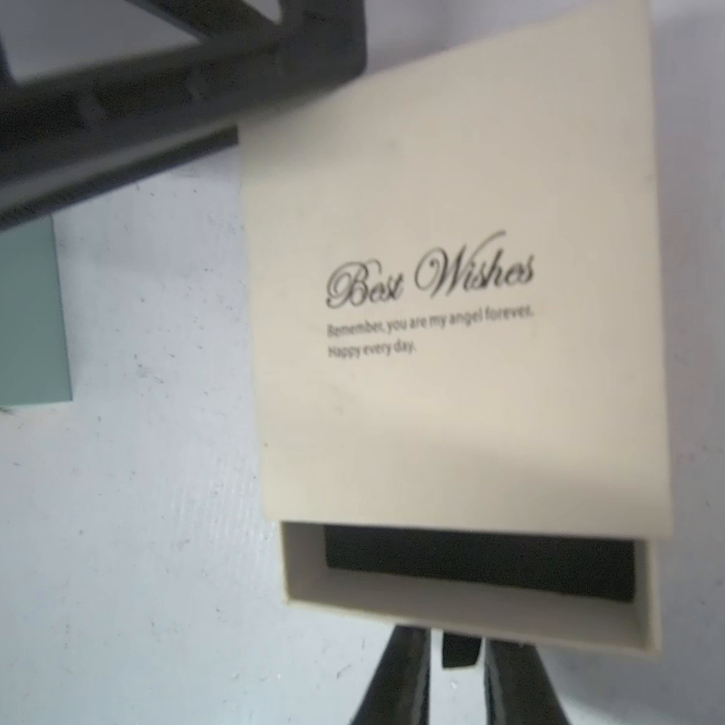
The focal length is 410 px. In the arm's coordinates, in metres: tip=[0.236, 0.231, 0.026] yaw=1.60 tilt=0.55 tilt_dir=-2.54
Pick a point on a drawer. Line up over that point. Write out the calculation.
Drawer: pixel (451, 612)
Going straight down, the gripper lands at: (446, 574)
Offset right in the image ≈ 0.007 m
Offset up in the image ≈ 0.007 m (as if seen from straight overhead; perspective puts the point's pixel below the landing spot)
Image right, in the arm's axes = (cos(yaw), sin(yaw)) = (cos(1.60), sin(1.60)) = (-0.029, 1.000)
Image up, in the arm's axes = (-sin(yaw), cos(yaw)) = (-1.000, -0.029)
Move = offset right × image right + offset up × image up = 0.007 × (-0.029, 1.000) + 0.007 × (-1.000, -0.029) = (-0.007, 0.007) m
Target = tip + move = (0.236, 0.231) + (-0.007, 0.007) = (0.229, 0.238) m
Length of the move = √((-0.007)² + 0.007²) = 0.010 m
Already lined up (within 0.02 m)? 0.010 < 0.02, so yes
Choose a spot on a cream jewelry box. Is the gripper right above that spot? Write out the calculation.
Cream jewelry box: pixel (451, 281)
Going straight down, the gripper lands at: (446, 574)
Offset right in the image ≈ 0.008 m
Offset up in the image ≈ 0.066 m
Image right, in the arm's axes = (cos(yaw), sin(yaw)) = (cos(1.60), sin(1.60)) = (-0.029, 1.000)
Image up, in the arm's axes = (-sin(yaw), cos(yaw)) = (-1.000, -0.029)
Move = offset right × image right + offset up × image up = 0.008 × (-0.029, 1.000) + 0.066 × (-1.000, -0.029) = (-0.066, 0.006) m
Target = tip + move = (0.236, 0.231) + (-0.066, 0.006) = (0.170, 0.237) m
Length of the move = √((-0.066)² + 0.006²) = 0.066 m
Lined up (within 0.02 m)? 0.066 ≥ 0.02, so no
